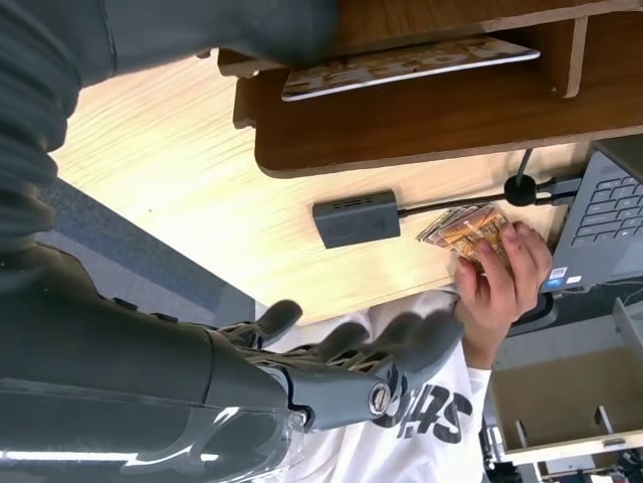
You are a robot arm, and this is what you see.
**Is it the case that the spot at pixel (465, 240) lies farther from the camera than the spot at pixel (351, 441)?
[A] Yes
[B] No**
B

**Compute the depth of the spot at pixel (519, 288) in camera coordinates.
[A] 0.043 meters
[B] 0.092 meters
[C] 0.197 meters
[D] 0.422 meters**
D

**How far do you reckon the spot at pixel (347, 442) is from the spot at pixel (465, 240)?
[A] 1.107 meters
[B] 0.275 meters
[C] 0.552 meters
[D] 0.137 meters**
B

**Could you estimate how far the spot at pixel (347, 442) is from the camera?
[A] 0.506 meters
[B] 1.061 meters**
A

